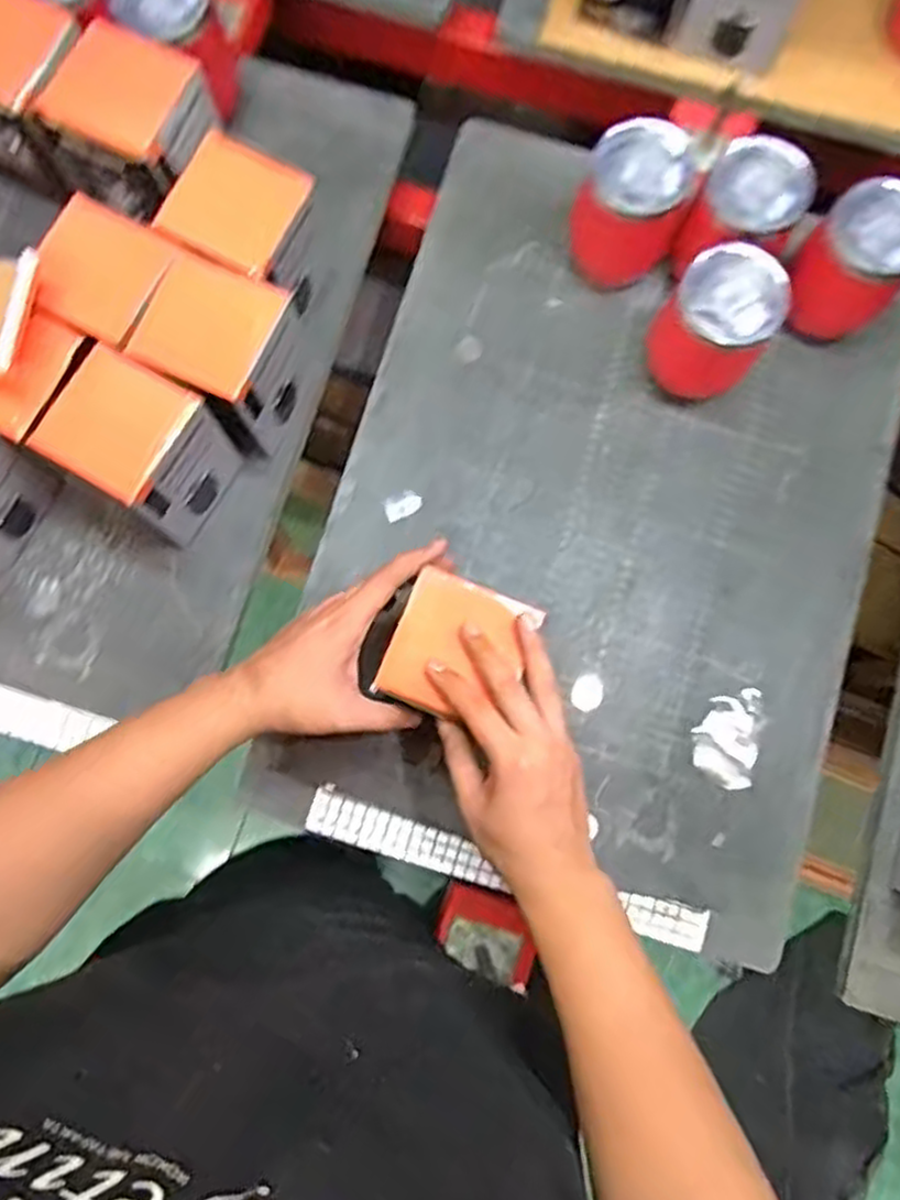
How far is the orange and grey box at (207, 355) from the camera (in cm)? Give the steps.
Opposite edges: (141, 315), (296, 400)
Actual size ≈ 13.9 cm
Apparent size = √((296 - 141)² + (400 - 315)²) = 177 px
Focal length ≈ 790 px
Distance = focal length × actual size / apparent size = 790 × 13.9 / 177 = 62.0 cm
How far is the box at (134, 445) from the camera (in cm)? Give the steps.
Opposite edges: (63, 386), (224, 491)
Actual size ≈ 14.9 cm
Apparent size = √((224 - 63)² + (491 - 386)²) = 192 px
Distance = focal length × actual size / apparent size = 790 × 14.9 / 192 = 61.3 cm
